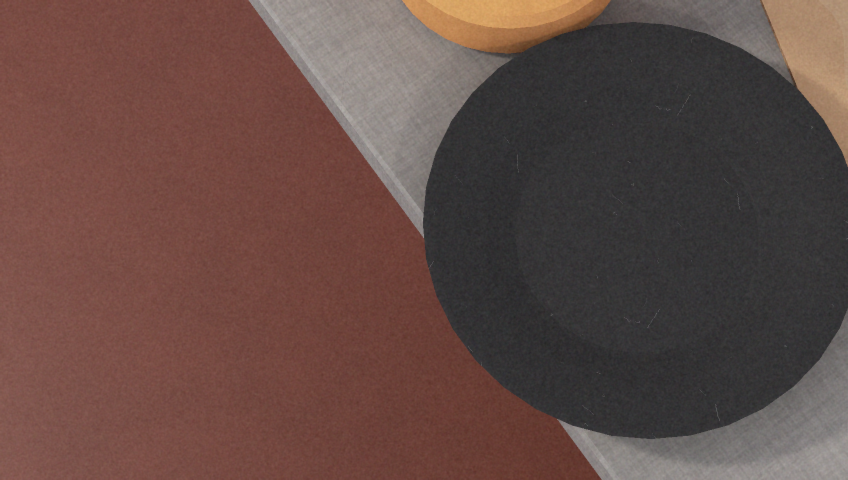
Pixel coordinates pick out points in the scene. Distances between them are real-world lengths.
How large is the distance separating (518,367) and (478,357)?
0.018 metres

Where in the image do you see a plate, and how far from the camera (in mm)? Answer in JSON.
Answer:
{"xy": [640, 230], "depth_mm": 727}

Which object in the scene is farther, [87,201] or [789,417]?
[87,201]

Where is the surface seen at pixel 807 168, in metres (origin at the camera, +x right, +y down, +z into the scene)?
(0.168, -0.031, 0.723)

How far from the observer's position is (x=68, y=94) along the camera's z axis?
1643 millimetres

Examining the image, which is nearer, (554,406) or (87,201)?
(554,406)

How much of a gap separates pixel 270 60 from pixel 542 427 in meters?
0.457

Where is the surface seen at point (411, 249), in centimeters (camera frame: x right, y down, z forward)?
(-1.2, 0.9, 159.2)

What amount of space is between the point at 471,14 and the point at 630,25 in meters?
0.073

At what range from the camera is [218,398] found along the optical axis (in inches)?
61.01

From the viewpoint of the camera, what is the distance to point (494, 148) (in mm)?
730

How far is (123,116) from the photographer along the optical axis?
1.635 metres

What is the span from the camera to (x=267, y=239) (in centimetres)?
159.6

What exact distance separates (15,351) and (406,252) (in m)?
0.383

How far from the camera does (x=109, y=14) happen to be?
166.9 centimetres

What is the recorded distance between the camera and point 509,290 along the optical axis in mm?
715

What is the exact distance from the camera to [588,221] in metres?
0.729
